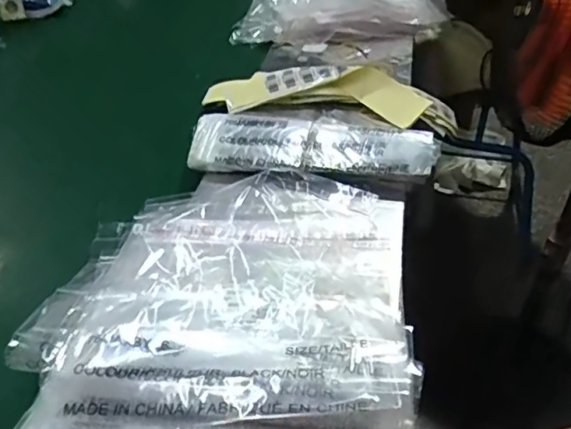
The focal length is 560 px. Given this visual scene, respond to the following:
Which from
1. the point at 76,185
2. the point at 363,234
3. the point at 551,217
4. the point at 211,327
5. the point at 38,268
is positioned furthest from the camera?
the point at 551,217

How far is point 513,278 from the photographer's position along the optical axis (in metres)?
1.535

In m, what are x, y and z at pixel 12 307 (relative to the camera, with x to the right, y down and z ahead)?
(-0.484, 0.165, 1.011)

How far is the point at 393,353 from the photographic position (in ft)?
1.421

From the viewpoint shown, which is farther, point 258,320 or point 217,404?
point 258,320

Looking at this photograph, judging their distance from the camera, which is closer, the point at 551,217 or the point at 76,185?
the point at 76,185

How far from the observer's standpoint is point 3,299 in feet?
3.296

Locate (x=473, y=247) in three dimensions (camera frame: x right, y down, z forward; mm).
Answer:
(543, 96, 1621)

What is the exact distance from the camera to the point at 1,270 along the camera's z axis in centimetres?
101.2

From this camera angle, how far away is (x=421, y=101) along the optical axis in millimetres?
788

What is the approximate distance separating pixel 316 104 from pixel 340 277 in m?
0.363

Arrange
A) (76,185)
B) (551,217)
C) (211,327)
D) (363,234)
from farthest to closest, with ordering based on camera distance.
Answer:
(551,217), (76,185), (363,234), (211,327)

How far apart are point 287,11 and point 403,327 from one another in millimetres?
713

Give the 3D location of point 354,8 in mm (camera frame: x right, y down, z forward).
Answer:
(119, -353, 967)

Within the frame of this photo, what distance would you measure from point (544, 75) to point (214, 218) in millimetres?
740

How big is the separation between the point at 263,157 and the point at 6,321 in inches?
24.43

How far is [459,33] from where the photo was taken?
122.6cm

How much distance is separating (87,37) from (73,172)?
11.73 inches

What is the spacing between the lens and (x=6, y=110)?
43.09 inches

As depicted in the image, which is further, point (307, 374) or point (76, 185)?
point (76, 185)

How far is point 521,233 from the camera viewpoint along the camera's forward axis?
175.1cm

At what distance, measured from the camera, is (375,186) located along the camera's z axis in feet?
2.175

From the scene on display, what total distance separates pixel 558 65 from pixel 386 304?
711mm
